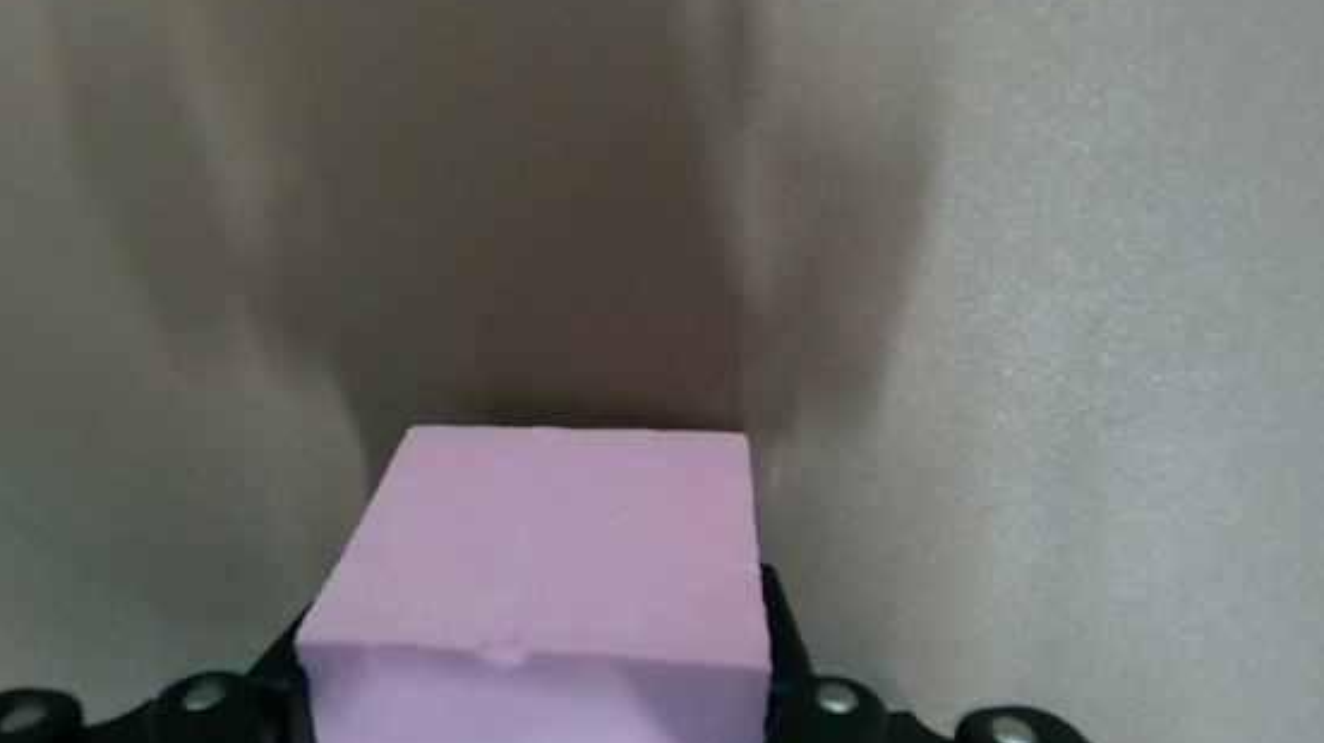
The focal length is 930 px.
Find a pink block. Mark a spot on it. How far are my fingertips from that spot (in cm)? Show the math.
Where the fingertips would meet: at (558, 637), depth ≈ 16.4 cm
Pink block: at (531, 645), depth ≈ 11.2 cm
Forward = object depth - fingertip depth = 11.2 - 16.4 = -5.2 cm
Right of the fingertips ≈ 0.0 cm
Down from the fingertips ≈ -1.9 cm
Total distance = √(forward² + right² + down²) = √((-5.2)² + 0.0² + (-1.9)²) = 5.5 cm
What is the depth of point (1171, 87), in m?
0.13
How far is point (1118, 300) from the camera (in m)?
0.14
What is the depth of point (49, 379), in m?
0.19
